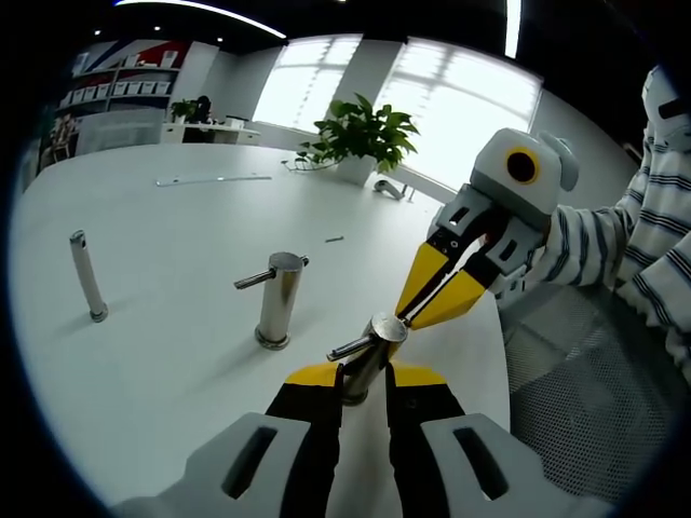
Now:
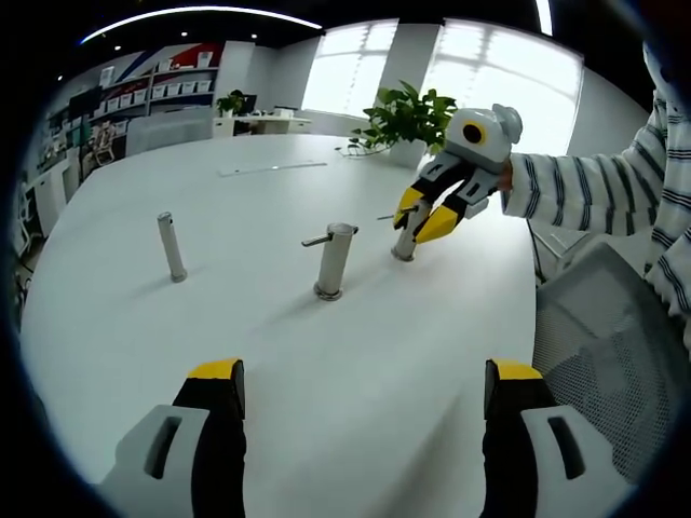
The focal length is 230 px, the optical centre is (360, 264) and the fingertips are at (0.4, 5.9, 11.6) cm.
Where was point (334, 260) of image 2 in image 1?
[278, 301]
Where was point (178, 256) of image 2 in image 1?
[95, 288]
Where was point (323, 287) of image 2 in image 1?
[266, 333]
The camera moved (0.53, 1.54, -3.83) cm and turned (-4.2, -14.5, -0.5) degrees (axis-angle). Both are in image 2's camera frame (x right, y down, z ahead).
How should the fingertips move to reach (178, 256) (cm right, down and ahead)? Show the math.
Match in image 1: (95, 288)
Lens distortion: too large to triangulate
Estimated depth ≈ 15.2 cm
Right of the camera ≈ -15.8 cm
Down from the camera ≈ -0.6 cm
Offset = (right, down, depth) − fingertips = (-15.8, -0.6, 15.2) − (0.4, 5.9, 11.6) = (-16.2, -6.5, 3.6) cm
Would the fingertips close on that exact spot? no
